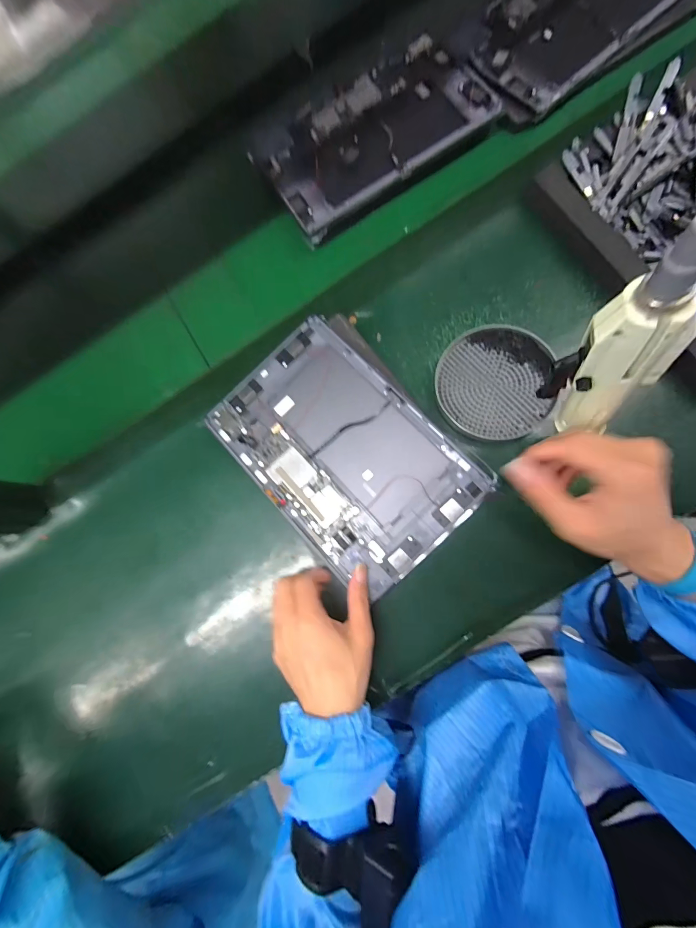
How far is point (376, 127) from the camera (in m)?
0.402
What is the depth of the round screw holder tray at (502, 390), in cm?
35.5
